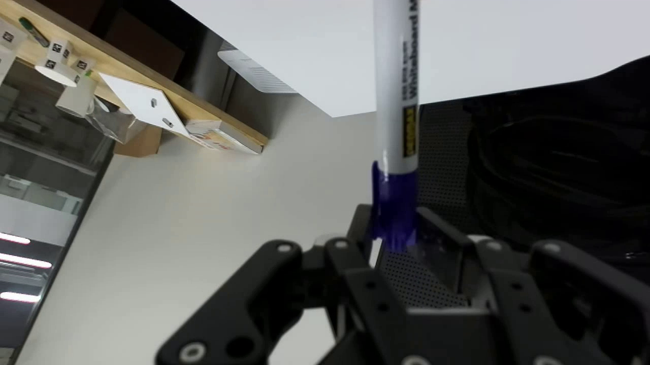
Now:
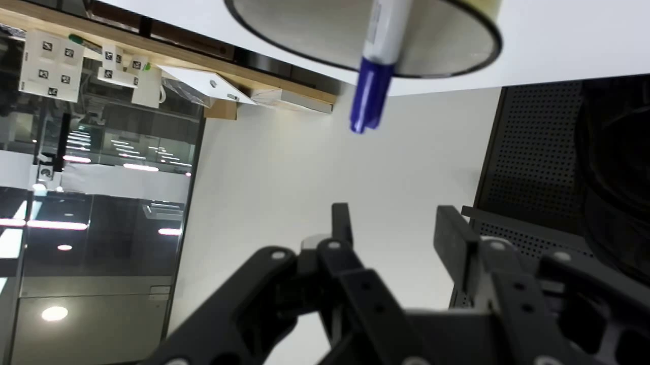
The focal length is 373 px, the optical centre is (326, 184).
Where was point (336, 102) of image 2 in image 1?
[267, 144]
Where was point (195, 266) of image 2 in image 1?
[59, 319]
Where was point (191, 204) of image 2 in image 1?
[70, 247]
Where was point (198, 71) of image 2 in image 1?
[144, 86]
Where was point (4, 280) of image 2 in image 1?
out of view
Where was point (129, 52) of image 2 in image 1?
[77, 53]
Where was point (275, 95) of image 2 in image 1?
[214, 125]
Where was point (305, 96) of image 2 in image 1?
[241, 132]
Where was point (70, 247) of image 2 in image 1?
out of view
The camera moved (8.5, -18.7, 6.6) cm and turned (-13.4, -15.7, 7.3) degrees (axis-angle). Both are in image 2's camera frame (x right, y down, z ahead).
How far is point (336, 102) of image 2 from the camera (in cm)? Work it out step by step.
In image 1: (267, 144)
Lens distortion: small
With the camera's turn undone = (267, 144) rotated by (13.4, 15.7, -7.3) degrees = (359, 54)
Shift in y = 54 - 102 = -48 px
Pixels from centre = 54 - 184 = -130 px
Depth = (focal length × move down - pixels from centre × move ahead) / shift = (373 × (-18.7) - (-130) × 6.6) / (-48) = (-6975.1 - (-858)) / (-48) = -6117.1 / (-48) = 127.4 cm
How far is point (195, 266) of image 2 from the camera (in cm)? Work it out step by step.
In image 1: (59, 319)
Lens distortion: small
With the camera's turn undone = (59, 319) rotated by (13.4, 15.7, -7.3) degrees = (211, 236)
Shift in y = 236 - 266 = -30 px
Pixels from centre = 236 - 184 = 52 px
Depth = (focal length × move down - pixels from centre × move ahead) / shift = (373 × (-18.7) - 52 × 6.6) / (-30) = (-6975.1 - 343.2) / (-30) = -7318.3 / (-30) = 243.9 cm
